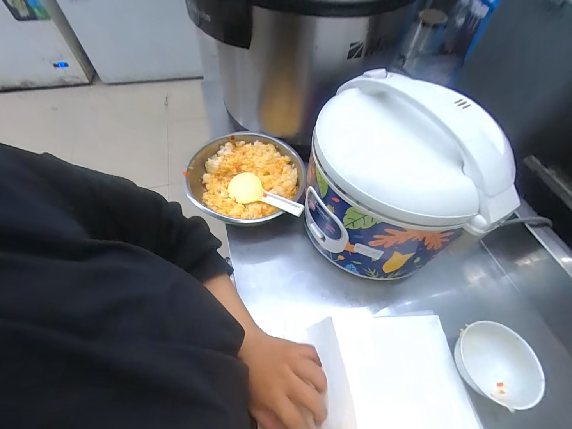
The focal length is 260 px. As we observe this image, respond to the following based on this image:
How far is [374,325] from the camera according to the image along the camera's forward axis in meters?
0.427

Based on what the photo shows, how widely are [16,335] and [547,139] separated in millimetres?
702

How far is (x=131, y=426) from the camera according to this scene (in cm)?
15.2

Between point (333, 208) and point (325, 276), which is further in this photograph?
point (325, 276)

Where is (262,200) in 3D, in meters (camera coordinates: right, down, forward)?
(-0.044, -0.026, 0.490)

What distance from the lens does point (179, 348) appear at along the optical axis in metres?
0.193

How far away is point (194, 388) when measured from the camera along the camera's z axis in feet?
0.618

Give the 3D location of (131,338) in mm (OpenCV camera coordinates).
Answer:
(-101, 81, 173)

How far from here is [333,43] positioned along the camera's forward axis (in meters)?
0.431

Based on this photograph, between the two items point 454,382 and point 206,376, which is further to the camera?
point 454,382

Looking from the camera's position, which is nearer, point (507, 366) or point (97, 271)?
point (97, 271)

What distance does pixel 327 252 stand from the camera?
43.4 centimetres

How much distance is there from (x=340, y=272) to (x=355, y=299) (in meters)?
0.050

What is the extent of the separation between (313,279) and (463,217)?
0.835ft

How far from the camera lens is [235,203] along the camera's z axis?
51.7 centimetres

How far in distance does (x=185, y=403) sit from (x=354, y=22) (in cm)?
49.2

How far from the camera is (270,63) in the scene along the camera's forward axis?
1.787ft

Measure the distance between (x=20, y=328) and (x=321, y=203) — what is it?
302mm

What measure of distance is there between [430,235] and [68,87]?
2834 mm

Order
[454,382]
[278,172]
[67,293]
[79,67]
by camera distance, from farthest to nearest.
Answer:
[79,67] → [278,172] → [454,382] → [67,293]

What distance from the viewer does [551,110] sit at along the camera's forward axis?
450 mm

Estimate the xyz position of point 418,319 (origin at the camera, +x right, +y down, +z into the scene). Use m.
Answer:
(0.211, 0.168, 0.420)

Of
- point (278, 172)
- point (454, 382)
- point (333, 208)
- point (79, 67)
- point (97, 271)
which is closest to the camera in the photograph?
point (97, 271)
